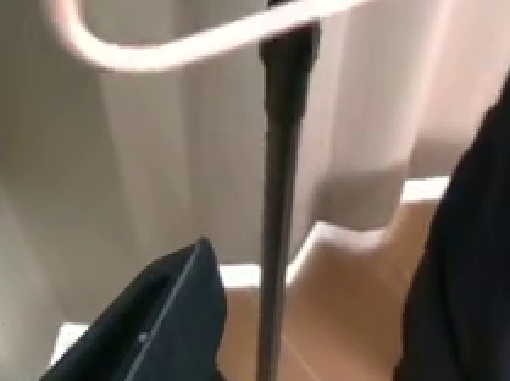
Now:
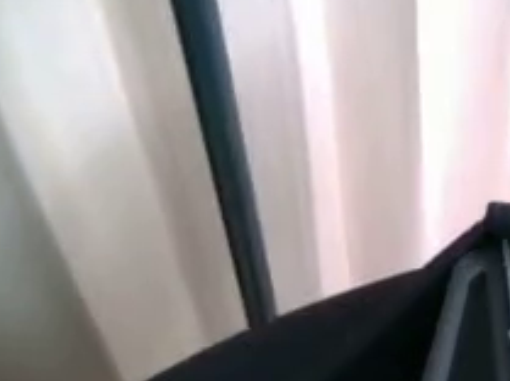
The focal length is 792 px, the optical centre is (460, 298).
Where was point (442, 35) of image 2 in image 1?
out of view
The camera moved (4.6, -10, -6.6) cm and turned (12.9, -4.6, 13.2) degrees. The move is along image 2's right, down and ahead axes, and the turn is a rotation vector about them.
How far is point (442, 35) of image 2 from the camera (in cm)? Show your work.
Same point in image 1: out of view, so can't triangulate
Depth ≈ 77.1 cm
